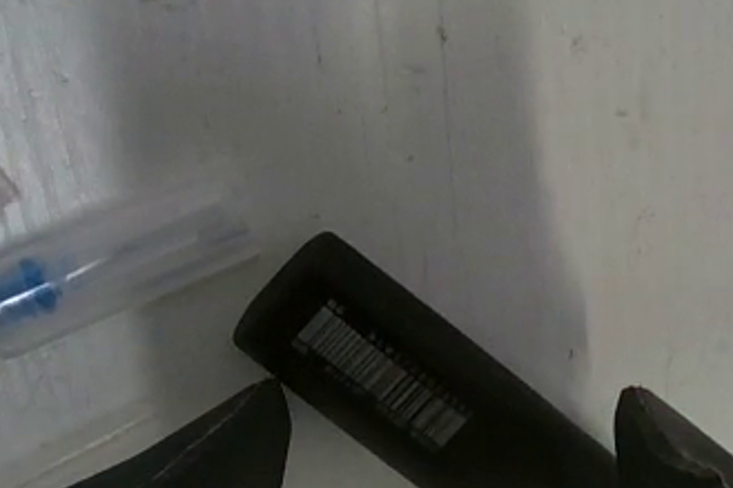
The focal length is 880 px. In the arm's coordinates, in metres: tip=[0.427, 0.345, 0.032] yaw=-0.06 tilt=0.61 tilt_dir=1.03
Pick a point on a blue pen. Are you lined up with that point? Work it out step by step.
Blue pen: at (125, 257)
Going straight down, the gripper lands at: (449, 402)
Gap right in the image: about -0.049 m
Gap up in the image: about 0.028 m
Image right, in the arm's axes = (cos(yaw), sin(yaw)) = (cos(-0.06), sin(-0.06)) = (0.998, -0.060)
Image up, in the arm's axes = (-sin(yaw), cos(yaw)) = (0.060, 0.998)
Move = gap right * image right + gap up * image up = -0.049 * (0.998, -0.060) + 0.028 * (0.060, 0.998) = (-0.047, 0.031) m
Goal = tip + move = (0.427, 0.345) + (-0.047, 0.031) = (0.380, 0.376) m
Distance to move = sqrt((-0.047)^2 + 0.031^2) = 0.056 m
Lined up (within 0.02 m)? 0.056 >= 0.02, so no
